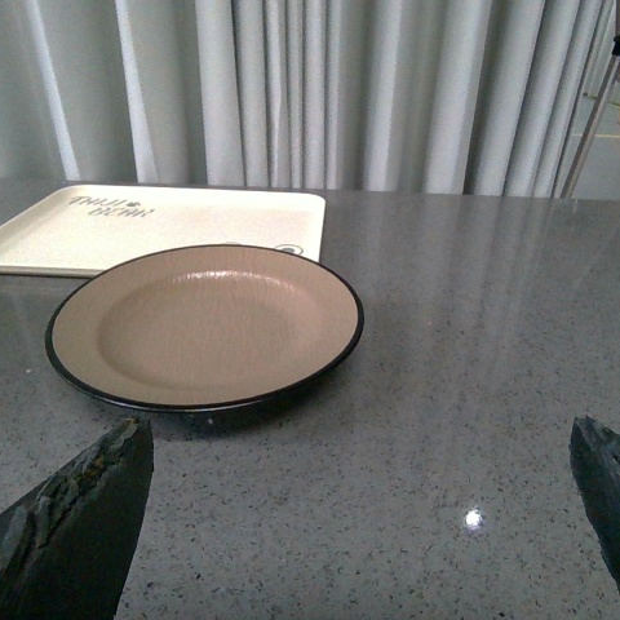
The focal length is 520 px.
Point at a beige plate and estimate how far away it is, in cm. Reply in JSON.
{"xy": [207, 324], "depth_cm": 40.3}
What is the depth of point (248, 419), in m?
0.341
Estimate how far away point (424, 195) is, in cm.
77.2
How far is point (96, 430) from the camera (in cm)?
32.8
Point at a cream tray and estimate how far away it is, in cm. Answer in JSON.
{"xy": [142, 224], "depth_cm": 64.0}
